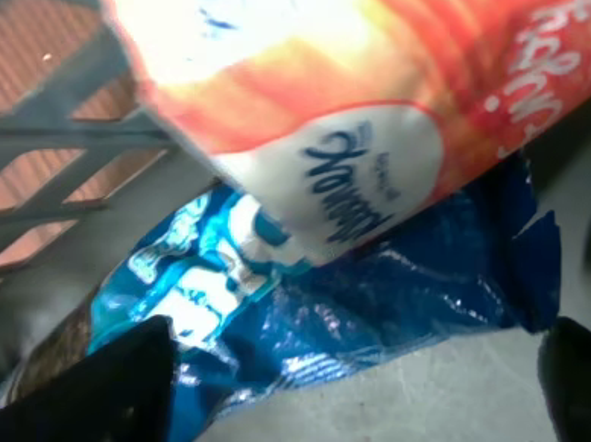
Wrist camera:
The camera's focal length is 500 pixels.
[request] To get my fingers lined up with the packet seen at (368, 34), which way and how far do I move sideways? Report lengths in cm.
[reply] Right 0.2 centimetres.
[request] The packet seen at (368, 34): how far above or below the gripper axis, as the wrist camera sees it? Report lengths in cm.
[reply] Up 6.4 centimetres.
